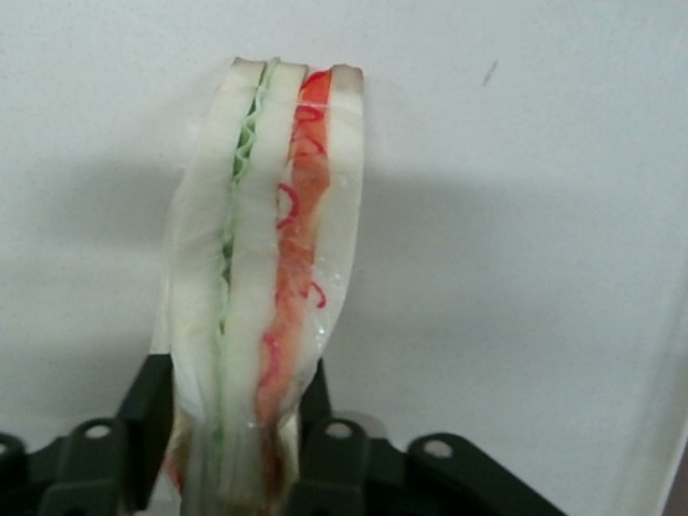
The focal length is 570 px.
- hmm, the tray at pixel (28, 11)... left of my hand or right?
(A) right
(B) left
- B
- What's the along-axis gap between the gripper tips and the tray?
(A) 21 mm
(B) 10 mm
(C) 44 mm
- C
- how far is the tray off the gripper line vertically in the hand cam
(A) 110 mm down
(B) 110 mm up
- B
